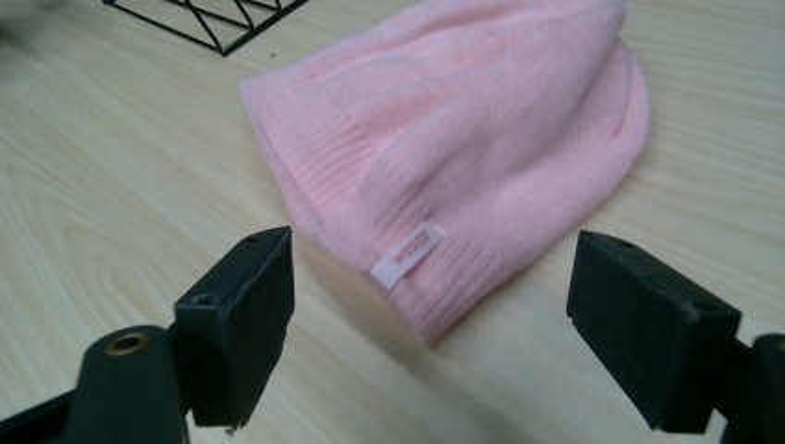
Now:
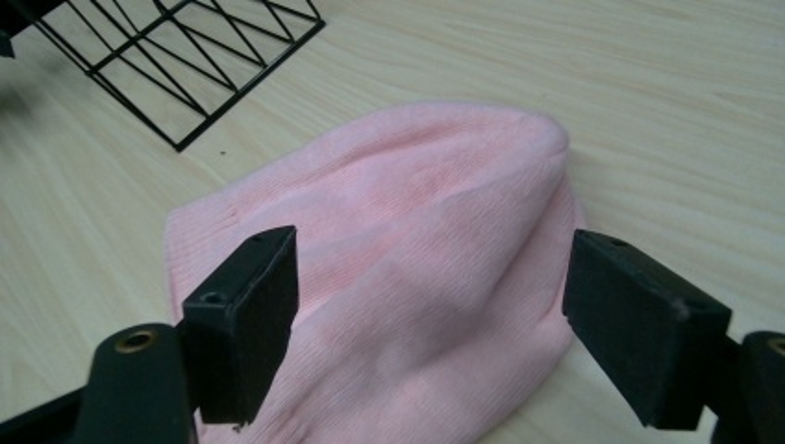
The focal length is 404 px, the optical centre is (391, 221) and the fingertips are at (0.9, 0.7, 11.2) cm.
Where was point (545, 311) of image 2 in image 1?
[615, 132]
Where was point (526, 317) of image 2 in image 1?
[601, 134]
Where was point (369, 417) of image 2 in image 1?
[480, 207]
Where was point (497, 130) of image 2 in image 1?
[556, 5]
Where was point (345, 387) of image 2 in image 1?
[458, 179]
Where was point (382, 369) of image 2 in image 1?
[486, 170]
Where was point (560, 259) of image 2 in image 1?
[624, 93]
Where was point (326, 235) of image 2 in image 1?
[415, 79]
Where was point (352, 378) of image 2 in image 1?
[464, 171]
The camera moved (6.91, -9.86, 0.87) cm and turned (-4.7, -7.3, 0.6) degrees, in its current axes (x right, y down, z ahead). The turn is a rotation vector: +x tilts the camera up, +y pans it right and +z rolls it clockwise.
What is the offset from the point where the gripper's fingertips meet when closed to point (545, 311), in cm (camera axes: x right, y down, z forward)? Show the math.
Match in image 1: (615, 132)
Lens distortion: small
With the camera's turn undone = (615, 132) rotated by (4.7, 7.3, -0.6) degrees = (693, 84)
Parallax in y = 84 − 311 = -227 px
Pixels from centre = 84 − 221 = -137 px
Depth = (focal length × move down − pixels from centre × move ahead) / parallax = (404 × (-9.86) − (-137) × 0.87) / (-227) = (-3983.44 − (-119.19)) / (-227) = -3864.25 / (-227) = 17.0 cm
Right of the camera = (x − centre x) × depth / focal length = (545 − 391) × 17.0 / 404 = 6.5 cm
Down from the camera = (y − centre y) × depth / focal length = (311 − 221) × 17.0 / 404 = 3.8 cm
Offset = (right, down, depth) − fingertips = (6.5, 3.8, 17.0) − (0.9, 0.7, 11.2) = (5.6, 3.1, 5.8) cm
Is that point where the fingertips would close? no
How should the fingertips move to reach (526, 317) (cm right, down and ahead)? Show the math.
Match in image 1: (601, 134)
Lens distortion: small
With the camera's turn undone = (601, 134) rotated by (4.7, 7.3, -0.6) degrees = (676, 87)
Parallax in y = 87 − 317 = -230 px
Pixels from centre = 87 − 221 = -134 px
Depth = (focal length × move down − pixels from centre × move ahead) / parallax = (404 × (-9.86) − (-134) × 0.87) / (-230) = (-3983.44 − (-116.58)) / (-230) = -3866.86 / (-230) = 16.8 cm
Right of the camera = (x − centre x) × depth / focal length = (526 − 391) × 16.8 / 404 = 5.6 cm
Down from the camera = (y − centre y) × depth / focal length = (317 − 221) × 16.8 / 404 = 4.0 cm
Offset = (right, down, depth) − fingertips = (5.6, 4.0, 16.8) − (0.9, 0.7, 11.2) = (4.7, 3.3, 5.6) cm
Is that point where the fingertips would close? no
